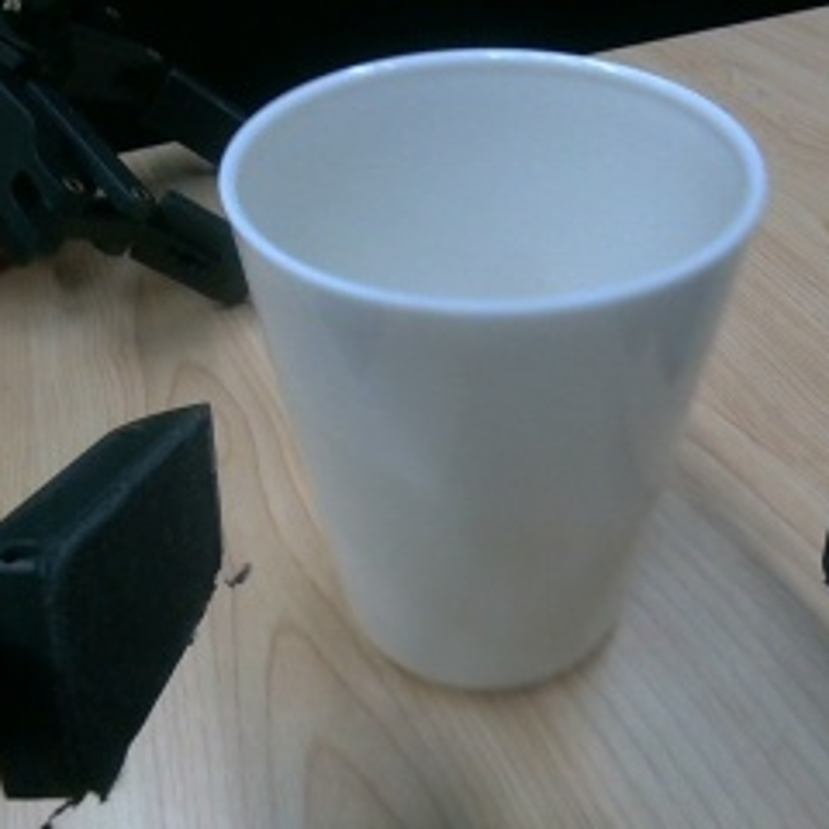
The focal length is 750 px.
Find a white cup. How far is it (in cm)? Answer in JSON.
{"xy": [495, 202], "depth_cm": 13.8}
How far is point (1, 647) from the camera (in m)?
0.062
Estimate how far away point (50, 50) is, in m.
0.224
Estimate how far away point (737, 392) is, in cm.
21.5
